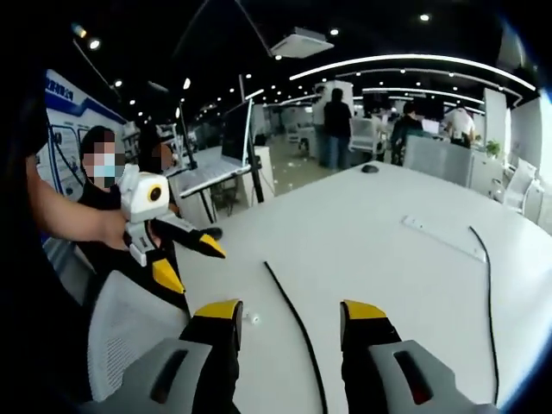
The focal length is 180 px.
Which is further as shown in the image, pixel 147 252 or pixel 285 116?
pixel 285 116

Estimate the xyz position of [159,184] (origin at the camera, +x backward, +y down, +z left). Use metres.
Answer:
(-0.221, -0.044, 0.184)

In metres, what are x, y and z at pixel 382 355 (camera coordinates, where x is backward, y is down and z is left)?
(-0.045, 0.053, -0.037)

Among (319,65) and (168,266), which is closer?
(168,266)

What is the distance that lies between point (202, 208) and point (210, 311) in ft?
6.472

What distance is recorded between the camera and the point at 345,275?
343 millimetres

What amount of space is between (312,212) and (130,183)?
50.5cm

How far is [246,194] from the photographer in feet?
7.029

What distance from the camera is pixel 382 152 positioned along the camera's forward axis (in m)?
2.804

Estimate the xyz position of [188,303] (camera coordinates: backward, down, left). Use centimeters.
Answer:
(-31.8, 19.0, 20.4)

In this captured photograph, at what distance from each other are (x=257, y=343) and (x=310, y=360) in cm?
9.0

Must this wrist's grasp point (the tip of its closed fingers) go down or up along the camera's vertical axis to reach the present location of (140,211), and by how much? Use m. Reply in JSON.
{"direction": "up", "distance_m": 0.065}

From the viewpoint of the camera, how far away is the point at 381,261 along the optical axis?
1.164ft

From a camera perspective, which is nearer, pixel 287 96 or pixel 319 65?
pixel 319 65

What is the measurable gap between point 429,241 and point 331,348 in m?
0.370

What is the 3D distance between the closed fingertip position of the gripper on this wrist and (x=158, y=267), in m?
0.179

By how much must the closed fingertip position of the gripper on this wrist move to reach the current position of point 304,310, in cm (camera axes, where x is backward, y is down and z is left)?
(-16.4, 10.8, -3.3)

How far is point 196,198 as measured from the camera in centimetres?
177.7

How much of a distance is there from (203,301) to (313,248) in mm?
282

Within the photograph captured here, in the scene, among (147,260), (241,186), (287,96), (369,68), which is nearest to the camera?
(147,260)

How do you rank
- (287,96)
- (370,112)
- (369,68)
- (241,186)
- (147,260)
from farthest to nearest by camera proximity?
(287,96) → (369,68) → (370,112) → (241,186) → (147,260)

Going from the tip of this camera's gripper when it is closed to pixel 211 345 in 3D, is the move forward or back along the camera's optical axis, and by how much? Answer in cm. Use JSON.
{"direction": "back", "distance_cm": 6.7}

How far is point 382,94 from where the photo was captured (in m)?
2.534

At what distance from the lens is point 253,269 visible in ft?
1.303

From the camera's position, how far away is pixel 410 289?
0.892ft

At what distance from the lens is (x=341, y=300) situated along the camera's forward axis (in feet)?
0.964

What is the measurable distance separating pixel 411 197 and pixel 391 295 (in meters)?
0.489
